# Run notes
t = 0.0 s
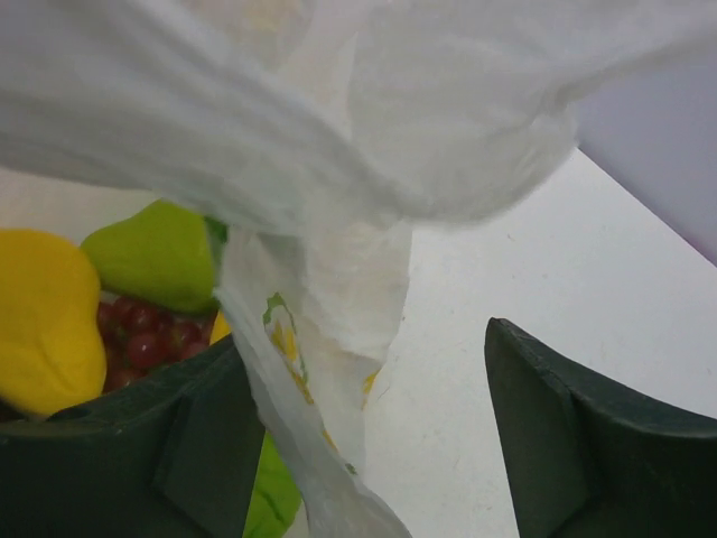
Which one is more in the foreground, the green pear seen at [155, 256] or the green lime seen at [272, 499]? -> the green lime
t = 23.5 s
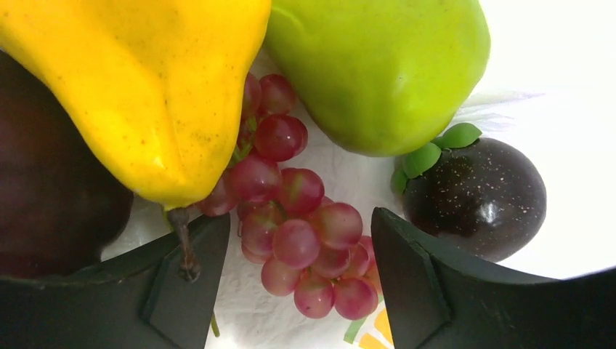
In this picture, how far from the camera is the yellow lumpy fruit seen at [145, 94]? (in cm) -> approximately 6.8 cm
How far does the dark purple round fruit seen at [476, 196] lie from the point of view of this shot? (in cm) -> approximately 14.4 cm
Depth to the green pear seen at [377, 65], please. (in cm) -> approximately 10.1 cm
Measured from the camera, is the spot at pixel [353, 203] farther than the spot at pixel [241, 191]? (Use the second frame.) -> yes
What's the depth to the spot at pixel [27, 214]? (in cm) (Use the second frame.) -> approximately 7.8 cm
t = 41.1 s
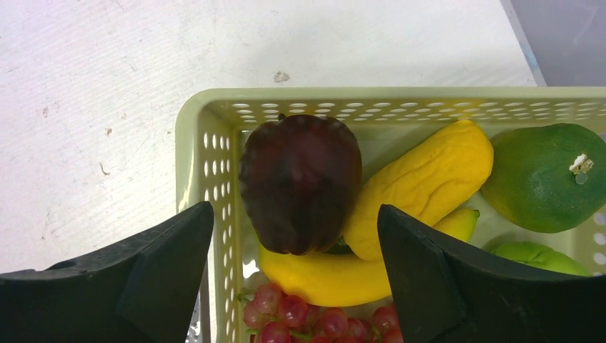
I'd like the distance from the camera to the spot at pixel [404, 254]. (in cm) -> approximately 11.1 cm
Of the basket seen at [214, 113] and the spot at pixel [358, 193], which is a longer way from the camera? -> the spot at pixel [358, 193]
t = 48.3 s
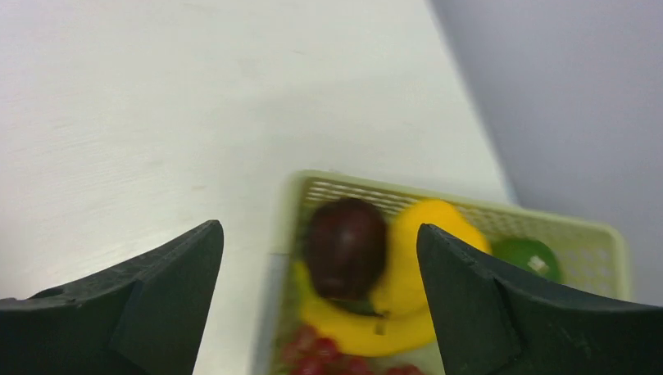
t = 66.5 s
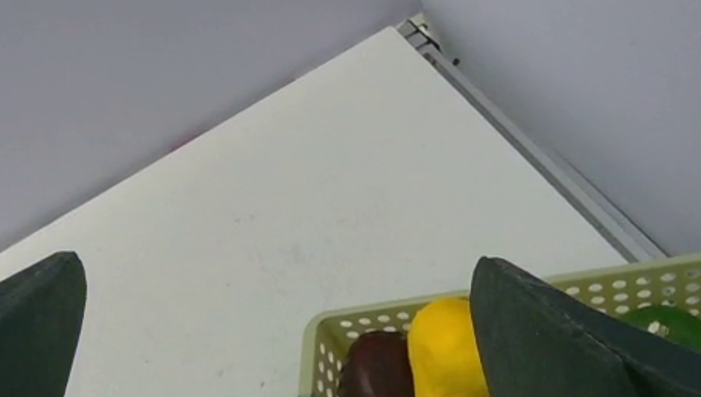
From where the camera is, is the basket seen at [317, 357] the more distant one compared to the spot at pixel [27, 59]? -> no
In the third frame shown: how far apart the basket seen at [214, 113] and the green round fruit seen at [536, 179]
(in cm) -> approximately 19.4 cm
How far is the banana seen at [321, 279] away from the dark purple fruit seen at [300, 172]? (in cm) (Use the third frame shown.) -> approximately 8.0 cm
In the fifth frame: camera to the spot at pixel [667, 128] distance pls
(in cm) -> approximately 48.9 cm
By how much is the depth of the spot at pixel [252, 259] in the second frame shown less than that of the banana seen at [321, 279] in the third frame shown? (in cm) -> 5.5 cm
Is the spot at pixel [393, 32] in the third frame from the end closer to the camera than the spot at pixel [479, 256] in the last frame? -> yes
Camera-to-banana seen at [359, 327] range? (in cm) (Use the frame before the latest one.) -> approximately 29.6 cm
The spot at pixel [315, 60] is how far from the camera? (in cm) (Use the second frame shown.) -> approximately 10.6 cm
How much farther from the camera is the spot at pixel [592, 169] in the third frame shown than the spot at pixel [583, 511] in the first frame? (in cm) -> 11.6 cm
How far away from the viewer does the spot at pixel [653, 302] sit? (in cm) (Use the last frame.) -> approximately 47.5 cm
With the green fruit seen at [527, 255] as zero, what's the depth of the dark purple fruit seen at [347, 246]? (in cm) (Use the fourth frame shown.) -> approximately -4.4 cm
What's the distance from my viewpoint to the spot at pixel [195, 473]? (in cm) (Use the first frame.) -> approximately 7.9 cm
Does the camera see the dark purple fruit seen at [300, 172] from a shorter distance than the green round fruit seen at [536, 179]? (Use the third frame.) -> yes
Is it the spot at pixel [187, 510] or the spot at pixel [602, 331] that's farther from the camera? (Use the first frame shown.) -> the spot at pixel [602, 331]
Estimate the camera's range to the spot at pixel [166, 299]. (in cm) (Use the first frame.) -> approximately 25.5 cm
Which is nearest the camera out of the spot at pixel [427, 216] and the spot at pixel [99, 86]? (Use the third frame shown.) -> the spot at pixel [427, 216]
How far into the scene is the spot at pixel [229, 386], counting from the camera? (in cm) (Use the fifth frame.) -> approximately 59.5 cm
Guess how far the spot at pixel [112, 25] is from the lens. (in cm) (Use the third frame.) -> approximately 22.1 cm
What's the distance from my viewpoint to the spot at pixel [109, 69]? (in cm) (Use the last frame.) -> approximately 73.5 cm
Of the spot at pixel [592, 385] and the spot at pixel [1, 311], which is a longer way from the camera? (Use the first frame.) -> the spot at pixel [1, 311]
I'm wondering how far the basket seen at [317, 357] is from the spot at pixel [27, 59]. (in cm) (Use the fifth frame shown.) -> approximately 45.6 cm
